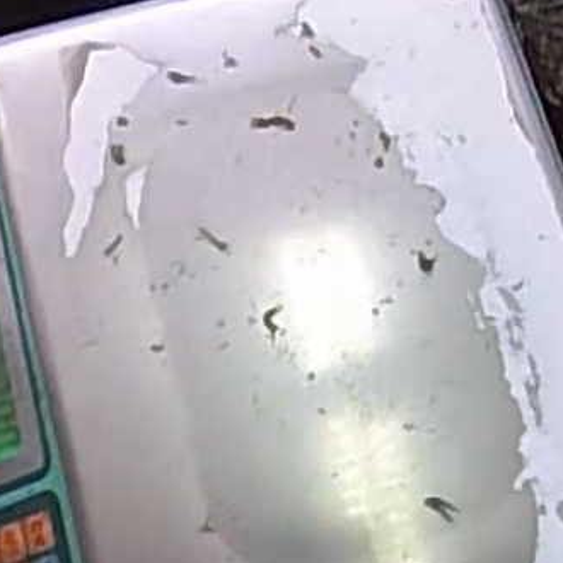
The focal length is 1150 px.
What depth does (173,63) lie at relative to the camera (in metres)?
0.506

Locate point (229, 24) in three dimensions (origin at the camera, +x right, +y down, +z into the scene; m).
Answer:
(-0.023, -0.115, 0.513)

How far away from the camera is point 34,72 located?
51.4 centimetres

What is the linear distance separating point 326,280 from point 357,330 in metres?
0.024

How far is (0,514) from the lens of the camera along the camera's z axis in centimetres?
51.2

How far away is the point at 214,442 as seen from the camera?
47.0cm

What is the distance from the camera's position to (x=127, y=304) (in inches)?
18.98

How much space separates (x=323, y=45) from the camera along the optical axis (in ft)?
1.663

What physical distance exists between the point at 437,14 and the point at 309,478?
8.33 inches

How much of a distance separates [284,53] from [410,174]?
0.080 metres

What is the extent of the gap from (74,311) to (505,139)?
0.197 m

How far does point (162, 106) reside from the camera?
503mm

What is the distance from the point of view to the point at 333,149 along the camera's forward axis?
0.496 m

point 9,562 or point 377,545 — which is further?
point 9,562

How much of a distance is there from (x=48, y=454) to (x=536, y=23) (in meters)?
0.344

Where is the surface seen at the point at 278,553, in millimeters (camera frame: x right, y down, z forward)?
(0, 105, 460)

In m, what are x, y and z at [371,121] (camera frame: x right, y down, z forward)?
(0.039, -0.069, 0.496)

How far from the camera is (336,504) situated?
18.27 inches

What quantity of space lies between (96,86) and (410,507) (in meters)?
0.224
